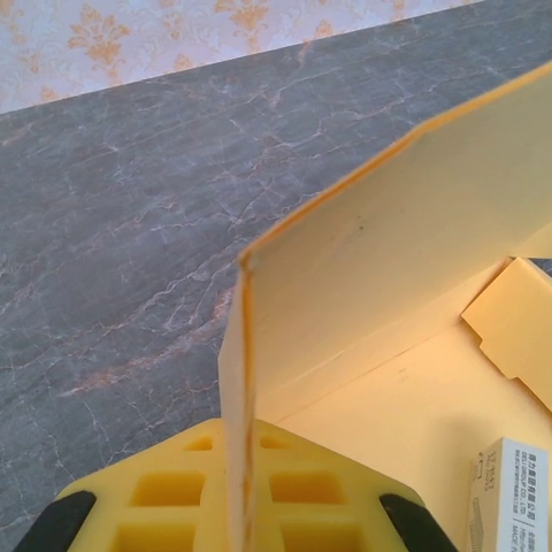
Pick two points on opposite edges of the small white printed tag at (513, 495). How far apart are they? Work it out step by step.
Physical size ~ 2.6 cm
Endpoints: (472, 495), (547, 495)
Size in the image = 547 - 472 = 75 px
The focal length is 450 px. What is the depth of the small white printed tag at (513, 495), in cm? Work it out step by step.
Distance = focal length * physical size / size in the image = 450 * 2.6 / 75 = 15.6 cm
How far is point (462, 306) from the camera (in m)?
0.198
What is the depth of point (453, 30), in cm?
38.7
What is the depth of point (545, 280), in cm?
17.3
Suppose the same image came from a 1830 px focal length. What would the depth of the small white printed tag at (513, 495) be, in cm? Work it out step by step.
Distance = focal length * physical size / size in the image = 1830 * 2.6 / 75 = 63.4 cm
